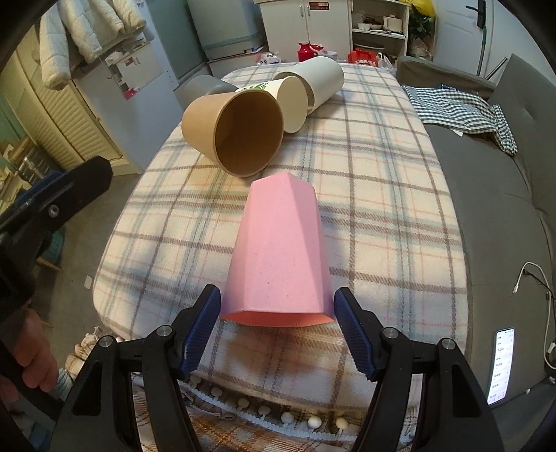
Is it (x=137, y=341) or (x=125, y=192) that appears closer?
(x=137, y=341)

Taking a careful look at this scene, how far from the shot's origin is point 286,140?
24.1 cm

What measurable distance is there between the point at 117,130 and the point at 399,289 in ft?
4.528

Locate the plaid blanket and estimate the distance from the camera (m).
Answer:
(382, 195), 0.185 m

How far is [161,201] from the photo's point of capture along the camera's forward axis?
0.227 m

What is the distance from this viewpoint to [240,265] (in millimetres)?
115

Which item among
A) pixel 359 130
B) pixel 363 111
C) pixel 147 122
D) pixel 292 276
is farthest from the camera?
pixel 147 122

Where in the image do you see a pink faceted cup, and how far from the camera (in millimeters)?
[280, 254], 110 millimeters

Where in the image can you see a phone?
[500,365]

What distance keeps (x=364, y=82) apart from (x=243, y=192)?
12.78 inches

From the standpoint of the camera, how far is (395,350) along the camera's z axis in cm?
6.1

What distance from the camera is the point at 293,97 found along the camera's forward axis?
0.212m

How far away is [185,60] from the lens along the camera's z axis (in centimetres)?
121.5

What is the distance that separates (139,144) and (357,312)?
143.6 centimetres

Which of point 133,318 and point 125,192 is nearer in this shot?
point 133,318

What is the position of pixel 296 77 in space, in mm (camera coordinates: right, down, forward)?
(21, -182, 202)

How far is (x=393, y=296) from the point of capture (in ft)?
0.464

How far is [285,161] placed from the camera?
0.733 feet

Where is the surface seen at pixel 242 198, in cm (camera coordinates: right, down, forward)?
(-3.6, -3.4, 20.8)

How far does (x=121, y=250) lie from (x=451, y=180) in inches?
27.52
